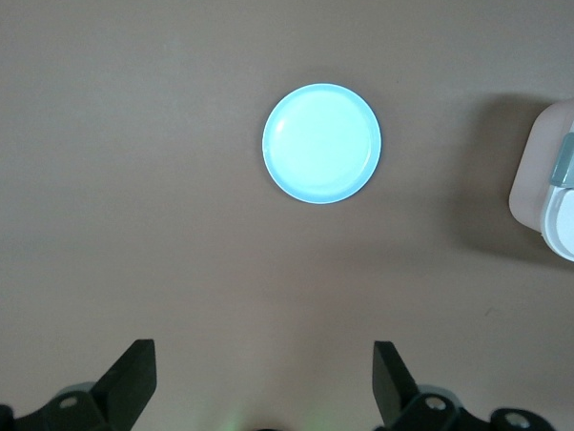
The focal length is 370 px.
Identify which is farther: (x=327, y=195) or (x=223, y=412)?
(x=223, y=412)

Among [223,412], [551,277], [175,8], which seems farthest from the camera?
[223,412]

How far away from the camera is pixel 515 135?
1.915ft

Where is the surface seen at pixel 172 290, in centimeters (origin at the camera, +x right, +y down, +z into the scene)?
(-20.6, 13.4, 65.9)

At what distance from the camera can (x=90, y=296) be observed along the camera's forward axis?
0.668m

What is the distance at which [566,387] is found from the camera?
2.150 ft

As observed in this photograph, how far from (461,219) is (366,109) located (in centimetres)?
24.3

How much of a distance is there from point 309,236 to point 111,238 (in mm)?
348

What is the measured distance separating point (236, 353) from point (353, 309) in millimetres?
228

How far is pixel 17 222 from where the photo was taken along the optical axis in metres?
0.650

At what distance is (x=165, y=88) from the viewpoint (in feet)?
1.958

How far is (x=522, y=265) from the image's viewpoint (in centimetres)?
62.0

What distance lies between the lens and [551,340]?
64.1 centimetres

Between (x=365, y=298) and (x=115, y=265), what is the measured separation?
44.7 cm

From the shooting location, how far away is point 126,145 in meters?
0.616

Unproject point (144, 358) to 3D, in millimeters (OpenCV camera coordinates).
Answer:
(-54, 54, 139)

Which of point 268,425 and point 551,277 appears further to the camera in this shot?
point 268,425

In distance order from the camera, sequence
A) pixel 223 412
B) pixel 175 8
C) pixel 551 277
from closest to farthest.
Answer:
pixel 175 8 → pixel 551 277 → pixel 223 412

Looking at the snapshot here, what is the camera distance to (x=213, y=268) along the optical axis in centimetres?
64.7

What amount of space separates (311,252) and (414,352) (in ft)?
0.863

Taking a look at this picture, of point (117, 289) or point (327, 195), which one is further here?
point (117, 289)

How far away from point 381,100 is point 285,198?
219 millimetres

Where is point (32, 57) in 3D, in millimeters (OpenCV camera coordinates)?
(-411, -255, 598)
